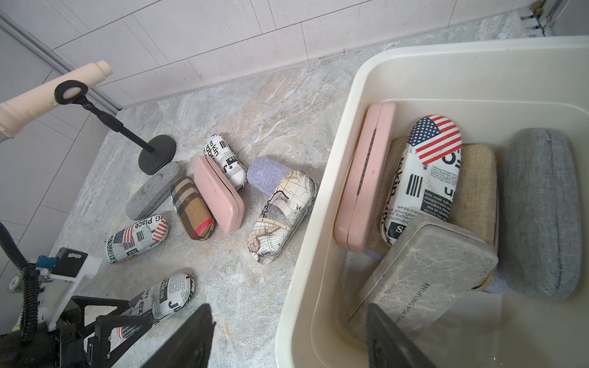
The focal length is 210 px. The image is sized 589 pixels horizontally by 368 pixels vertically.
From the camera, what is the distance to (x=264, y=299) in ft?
1.139

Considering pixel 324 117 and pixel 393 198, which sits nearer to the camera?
pixel 393 198

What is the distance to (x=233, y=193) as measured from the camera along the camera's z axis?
37.8 cm

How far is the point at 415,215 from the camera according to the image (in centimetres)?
22.3

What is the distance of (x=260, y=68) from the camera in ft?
1.862

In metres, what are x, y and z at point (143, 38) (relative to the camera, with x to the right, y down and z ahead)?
(-0.365, -0.377, 0.533)

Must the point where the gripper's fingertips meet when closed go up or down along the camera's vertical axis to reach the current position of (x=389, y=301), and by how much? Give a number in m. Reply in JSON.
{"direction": "down", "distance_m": 0.052}

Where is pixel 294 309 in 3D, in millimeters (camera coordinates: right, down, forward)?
(7, 84, 163)

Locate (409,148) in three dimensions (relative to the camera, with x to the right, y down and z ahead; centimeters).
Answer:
(14.7, -5.2, 24.3)

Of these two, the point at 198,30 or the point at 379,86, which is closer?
the point at 379,86

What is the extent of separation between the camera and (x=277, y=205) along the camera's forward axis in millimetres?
339

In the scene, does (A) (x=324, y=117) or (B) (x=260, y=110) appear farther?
(B) (x=260, y=110)

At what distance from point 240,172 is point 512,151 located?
39.5 cm

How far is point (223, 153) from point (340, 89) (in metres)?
0.293

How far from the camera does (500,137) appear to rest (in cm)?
24.5

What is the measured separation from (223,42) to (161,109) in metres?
0.301

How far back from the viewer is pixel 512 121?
0.749ft

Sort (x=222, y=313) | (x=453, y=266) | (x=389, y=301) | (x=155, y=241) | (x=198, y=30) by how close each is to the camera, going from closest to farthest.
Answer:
(x=453, y=266)
(x=389, y=301)
(x=222, y=313)
(x=155, y=241)
(x=198, y=30)

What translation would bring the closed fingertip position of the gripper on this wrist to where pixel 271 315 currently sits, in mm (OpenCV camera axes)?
(-22, 131, 239)

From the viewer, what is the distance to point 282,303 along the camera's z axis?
13.23 inches

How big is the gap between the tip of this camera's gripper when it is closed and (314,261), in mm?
86

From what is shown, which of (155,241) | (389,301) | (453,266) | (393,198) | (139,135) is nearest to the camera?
(453,266)

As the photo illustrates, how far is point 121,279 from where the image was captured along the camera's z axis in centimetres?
46.0

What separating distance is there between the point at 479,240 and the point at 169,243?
0.512 metres

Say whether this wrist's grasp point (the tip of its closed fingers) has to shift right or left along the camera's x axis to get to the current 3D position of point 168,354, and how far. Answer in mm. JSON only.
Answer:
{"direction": "left", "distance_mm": 38}

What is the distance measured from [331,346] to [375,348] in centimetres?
17.2

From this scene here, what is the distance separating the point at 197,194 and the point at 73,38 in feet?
1.867
